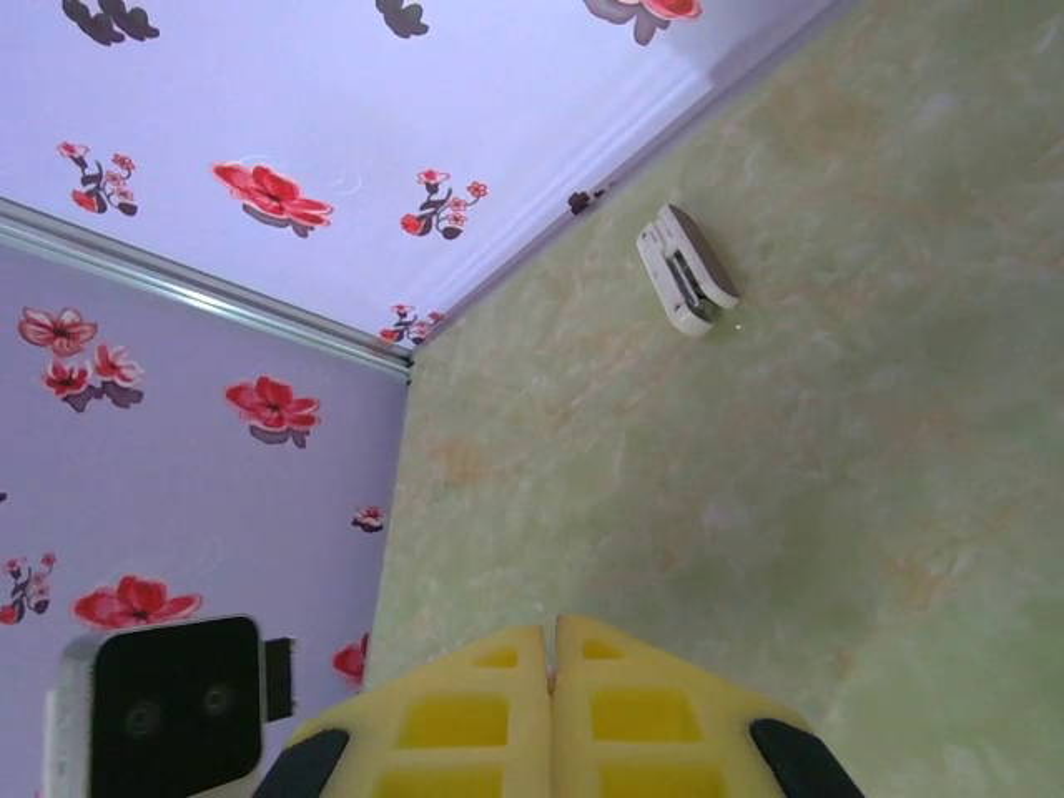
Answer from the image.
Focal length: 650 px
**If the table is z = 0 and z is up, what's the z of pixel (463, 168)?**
4.1 inches

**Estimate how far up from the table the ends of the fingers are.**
9.4 inches

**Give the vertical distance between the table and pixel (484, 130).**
4.4 inches

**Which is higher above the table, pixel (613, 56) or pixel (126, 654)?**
Pixel (126, 654)

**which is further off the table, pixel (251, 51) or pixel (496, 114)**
Pixel (251, 51)

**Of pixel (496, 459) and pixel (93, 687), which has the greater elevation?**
Pixel (93, 687)

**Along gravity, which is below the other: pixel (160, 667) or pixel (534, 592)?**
Pixel (534, 592)

